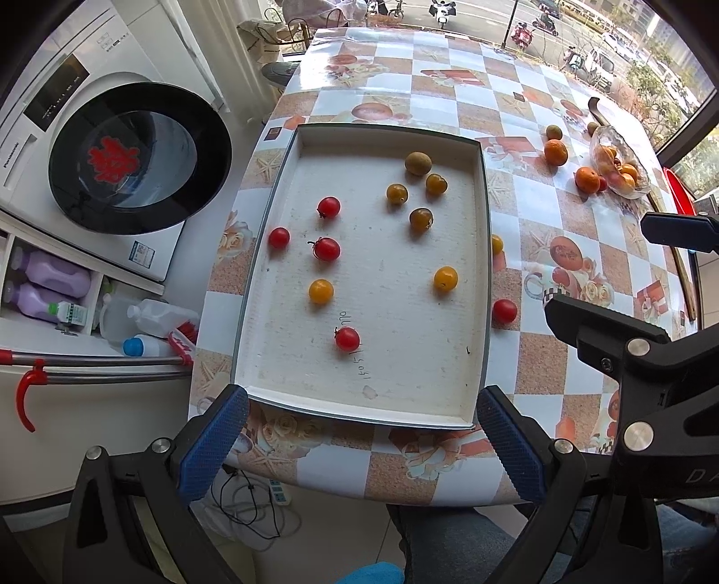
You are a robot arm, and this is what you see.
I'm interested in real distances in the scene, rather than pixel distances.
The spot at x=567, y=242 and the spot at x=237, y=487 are 106 centimetres apart.
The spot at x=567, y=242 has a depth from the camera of 26 centimetres.
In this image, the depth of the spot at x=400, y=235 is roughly 26 centimetres.
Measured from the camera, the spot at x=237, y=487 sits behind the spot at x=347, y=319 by 47 centimetres.
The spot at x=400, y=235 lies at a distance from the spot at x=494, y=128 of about 23 centimetres.
